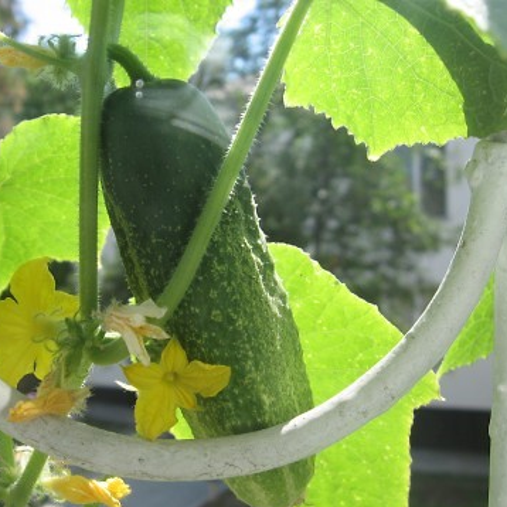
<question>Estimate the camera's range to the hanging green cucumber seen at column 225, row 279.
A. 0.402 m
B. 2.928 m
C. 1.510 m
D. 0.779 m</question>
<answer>A</answer>
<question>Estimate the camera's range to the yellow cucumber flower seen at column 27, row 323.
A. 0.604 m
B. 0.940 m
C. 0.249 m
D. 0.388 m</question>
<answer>D</answer>
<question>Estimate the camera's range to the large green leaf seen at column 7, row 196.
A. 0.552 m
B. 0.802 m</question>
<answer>A</answer>
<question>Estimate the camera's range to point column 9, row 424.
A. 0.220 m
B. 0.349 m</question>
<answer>B</answer>
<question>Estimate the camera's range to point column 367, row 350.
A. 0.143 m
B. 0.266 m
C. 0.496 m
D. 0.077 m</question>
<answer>C</answer>
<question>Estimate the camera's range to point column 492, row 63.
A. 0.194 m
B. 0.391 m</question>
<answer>B</answer>
